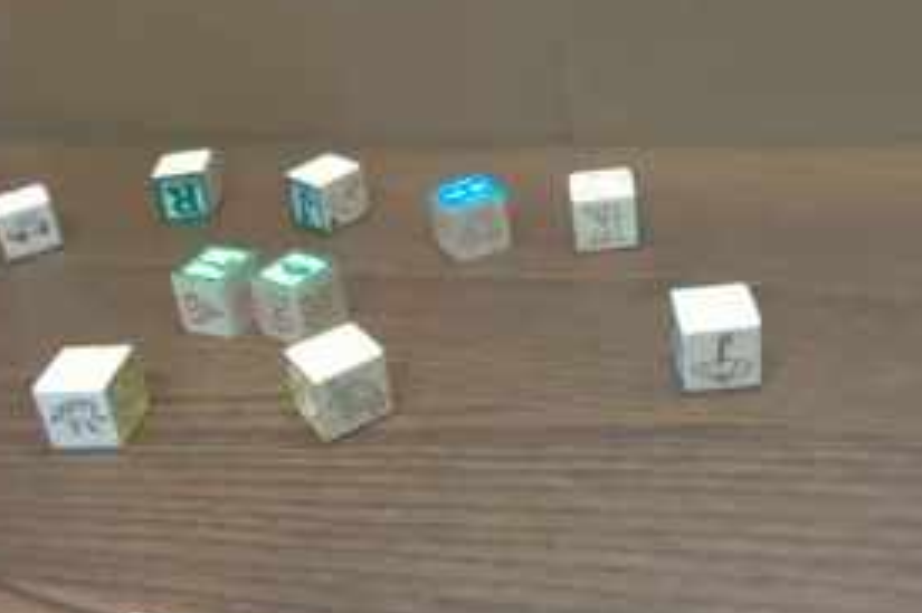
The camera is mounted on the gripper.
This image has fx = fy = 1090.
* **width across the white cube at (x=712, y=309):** 3.2 centimetres
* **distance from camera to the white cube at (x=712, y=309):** 42.2 centimetres
